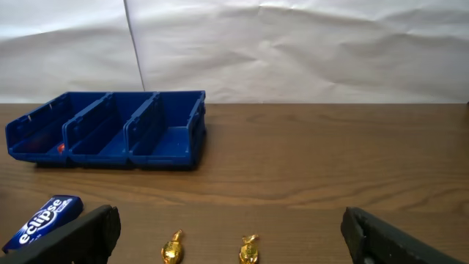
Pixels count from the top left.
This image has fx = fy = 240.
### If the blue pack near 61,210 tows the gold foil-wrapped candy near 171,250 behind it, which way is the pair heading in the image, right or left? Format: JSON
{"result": "left"}

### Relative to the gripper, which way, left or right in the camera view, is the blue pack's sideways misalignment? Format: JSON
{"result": "left"}

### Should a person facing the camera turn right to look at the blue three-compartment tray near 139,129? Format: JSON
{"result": "yes"}

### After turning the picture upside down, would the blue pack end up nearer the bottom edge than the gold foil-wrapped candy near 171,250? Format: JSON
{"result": "yes"}

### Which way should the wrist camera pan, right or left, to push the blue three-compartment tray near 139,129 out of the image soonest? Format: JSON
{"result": "right"}

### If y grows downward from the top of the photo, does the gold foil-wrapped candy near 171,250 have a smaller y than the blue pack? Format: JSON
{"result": "no"}

